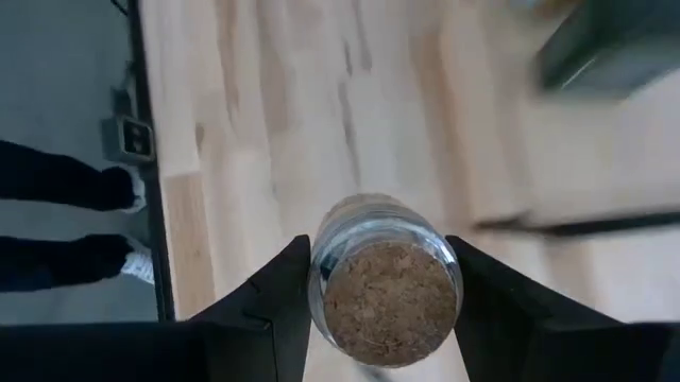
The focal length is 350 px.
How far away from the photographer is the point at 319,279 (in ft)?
0.279

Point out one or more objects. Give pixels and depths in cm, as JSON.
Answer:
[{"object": "cork-topped jar", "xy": [385, 295], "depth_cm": 8.1}]

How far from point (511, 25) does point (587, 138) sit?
14.3cm

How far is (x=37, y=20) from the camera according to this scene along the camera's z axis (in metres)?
1.331

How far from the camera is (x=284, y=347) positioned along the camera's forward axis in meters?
0.068

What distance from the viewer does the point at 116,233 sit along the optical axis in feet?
3.892

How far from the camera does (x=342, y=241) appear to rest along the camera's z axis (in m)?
0.087

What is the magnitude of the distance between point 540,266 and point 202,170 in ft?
1.256

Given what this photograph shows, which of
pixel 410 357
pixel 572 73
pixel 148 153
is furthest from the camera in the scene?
pixel 148 153

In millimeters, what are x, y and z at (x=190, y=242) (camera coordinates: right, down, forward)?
(-180, 57, 397)

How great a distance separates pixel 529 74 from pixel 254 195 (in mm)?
326

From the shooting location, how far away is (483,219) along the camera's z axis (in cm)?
35.6

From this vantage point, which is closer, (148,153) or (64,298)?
(148,153)

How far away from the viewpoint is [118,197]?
3.552ft

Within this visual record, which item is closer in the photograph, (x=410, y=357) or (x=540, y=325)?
(x=540, y=325)

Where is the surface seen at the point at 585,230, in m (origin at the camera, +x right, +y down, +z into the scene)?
(0.240, 0.038, 0.341)

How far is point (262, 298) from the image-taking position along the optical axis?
66 mm

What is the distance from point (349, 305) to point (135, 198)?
128.4 cm
